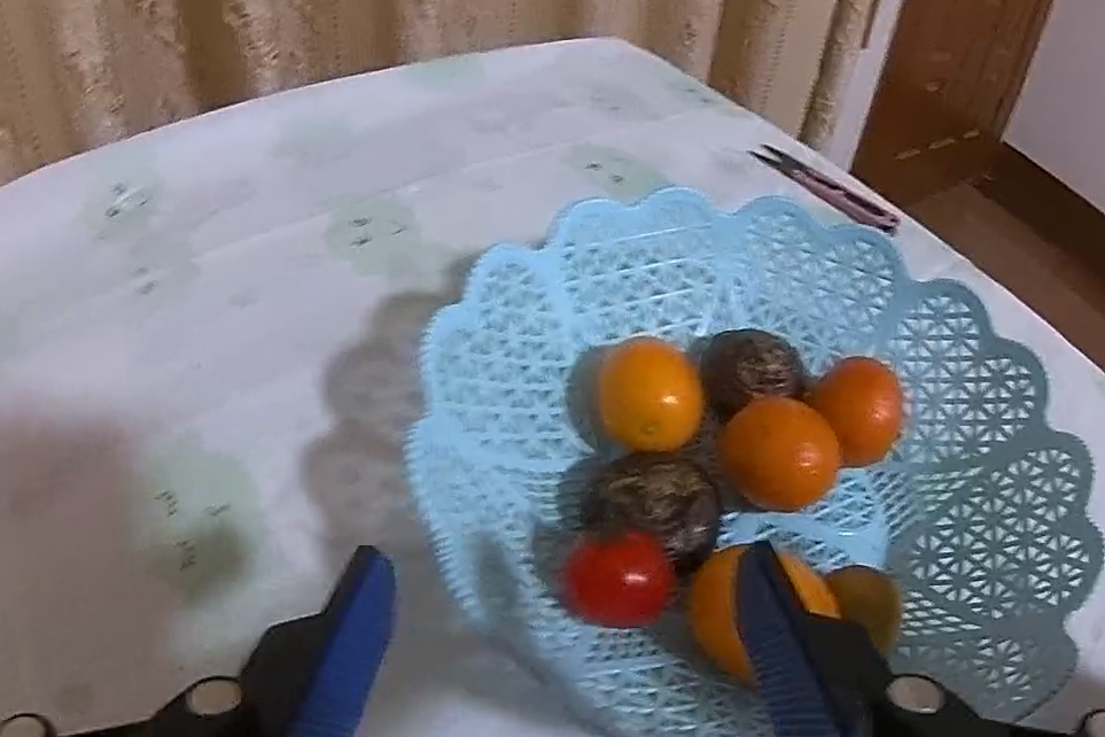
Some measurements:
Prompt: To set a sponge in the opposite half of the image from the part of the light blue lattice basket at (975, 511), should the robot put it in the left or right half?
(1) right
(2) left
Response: 2

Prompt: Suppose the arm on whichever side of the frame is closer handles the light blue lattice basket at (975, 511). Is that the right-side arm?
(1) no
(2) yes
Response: 2

